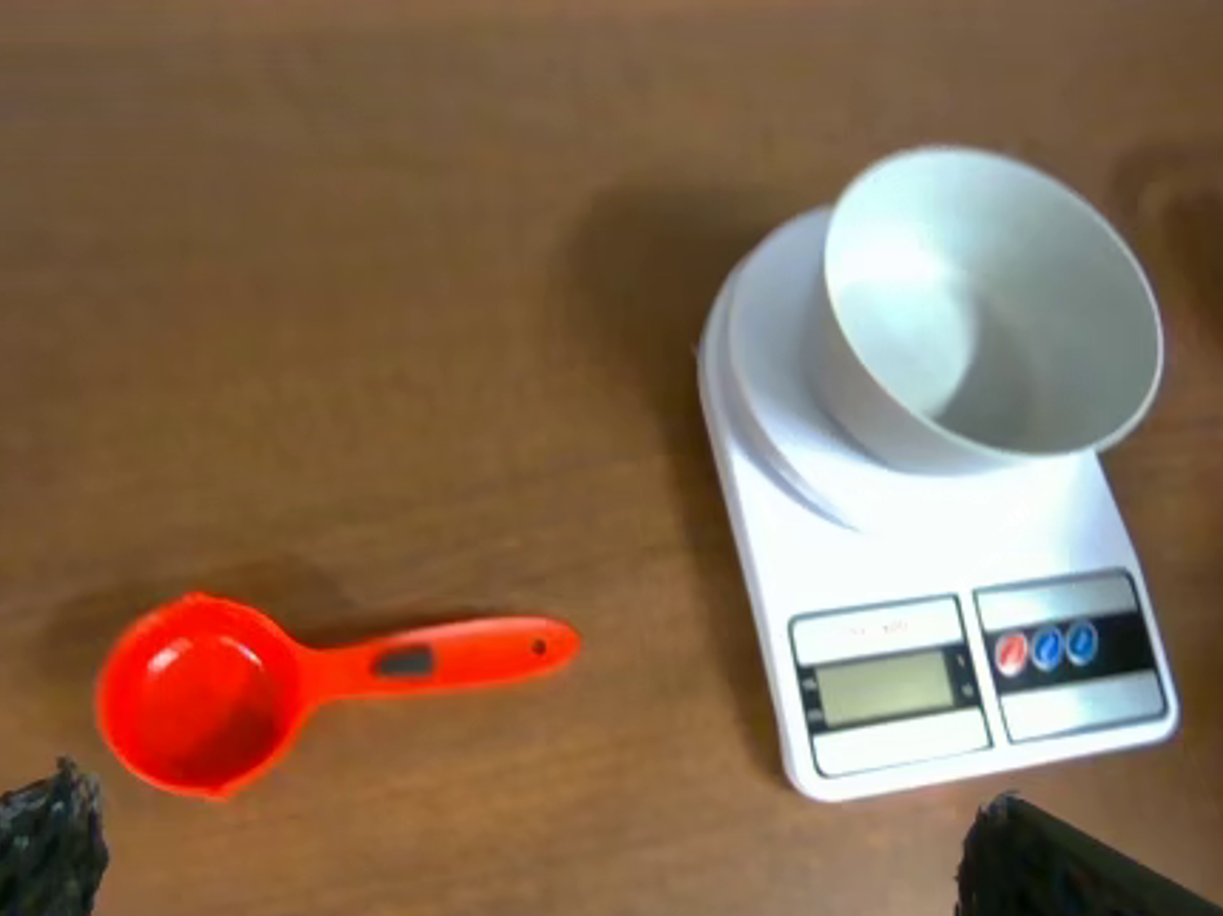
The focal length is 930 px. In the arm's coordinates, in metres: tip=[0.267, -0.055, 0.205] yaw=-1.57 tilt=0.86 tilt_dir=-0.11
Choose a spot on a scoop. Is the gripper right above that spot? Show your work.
Scoop: pixel (214, 684)
Spot straight below the gripper: (455, 876)
Gap right in the picture ≈ -0.080 m
Gap up in the picture ≈ 0.057 m
Picture right, in the arm's axes = (cos(yaw), sin(yaw)) = (cos(-1.57), sin(-1.57)) = (0.001, -1.000)
Picture up, in the arm's axes = (-sin(yaw), cos(yaw)) = (1.000, 0.001)
Move = gap right × picture right + gap up × picture up = -0.080 × (0.001, -1.000) + 0.057 × (1.000, 0.001) = (0.057, 0.080) m
Target = tip + move = (0.267, -0.055) + (0.057, 0.080) = (0.324, 0.025) m
Length of the move = √(0.057² + 0.080²) = 0.098 m
Lined up (within 0.02 m)? 0.098 ≥ 0.02, so no
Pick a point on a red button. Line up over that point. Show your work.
Red button: pixel (1011, 650)
Spot straight below the gripper: (455, 876)
Gap right in the picture ≈ 0.195 m
Gap up in the picture ≈ 0.078 m
Picture right, in the arm's axes = (cos(yaw), sin(yaw)) = (cos(-1.57), sin(-1.57)) = (0.001, -1.000)
Picture up, in the arm's axes = (-sin(yaw), cos(yaw)) = (1.000, 0.001)
Move = gap right × picture right + gap up × picture up = 0.195 × (0.001, -1.000) + 0.078 × (1.000, 0.001) = (0.078, -0.195) m
Target = tip + move = (0.267, -0.055) + (0.078, -0.195) = (0.345, -0.250) m
Length of the move = √(0.078² + (-0.195)²) = 0.210 m
Lined up to begin with (within 0.02 m)? 0.210 ≥ 0.02, so no
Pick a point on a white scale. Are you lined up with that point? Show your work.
White scale: pixel (948, 587)
Spot straight below the gripper: (455, 876)
Gap right in the picture ≈ 0.172 m
Gap up in the picture ≈ 0.099 m
Picture right, in the arm's axes = (cos(yaw), sin(yaw)) = (cos(-1.57), sin(-1.57)) = (0.001, -1.000)
Picture up, in the arm's axes = (-sin(yaw), cos(yaw)) = (1.000, 0.001)
Move = gap right × picture right + gap up × picture up = 0.172 × (0.001, -1.000) + 0.099 × (1.000, 0.001) = (0.099, -0.172) m
Target = tip + move = (0.267, -0.055) + (0.099, -0.172) = (0.366, -0.227) m
Length of the move = √(0.099² + (-0.172)²) = 0.198 m
Lined up (within 0.02 m)? 0.198 ≥ 0.02, so no
